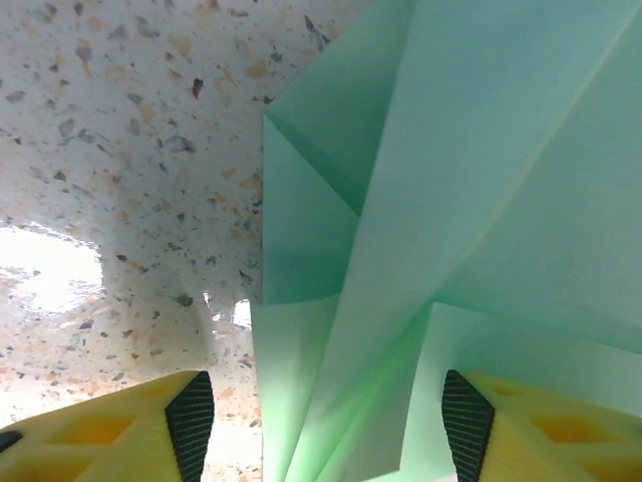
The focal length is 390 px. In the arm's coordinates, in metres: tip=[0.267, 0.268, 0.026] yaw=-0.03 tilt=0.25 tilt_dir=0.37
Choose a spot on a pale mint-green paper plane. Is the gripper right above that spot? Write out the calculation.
Pale mint-green paper plane: at (453, 178)
Going straight down, the gripper lands at: (327, 389)
Offset right in the image ≈ 0.032 m
Offset up in the image ≈ 0.048 m
Image right, in the arm's axes = (cos(yaw), sin(yaw)) = (cos(-0.03), sin(-0.03)) = (1.000, -0.030)
Image up, in the arm's axes = (-sin(yaw), cos(yaw)) = (0.030, 1.000)
Move = offset right · image right + offset up · image up = 0.032 · (1.000, -0.030) + 0.048 · (0.030, 1.000) = (0.033, 0.047) m
Target = tip + move = (0.267, 0.268) + (0.033, 0.047) = (0.300, 0.315) m
Length of the move = √(0.033² + 0.047²) = 0.057 m
Lined up (within 0.02 m)? 0.057 ≥ 0.02, so no
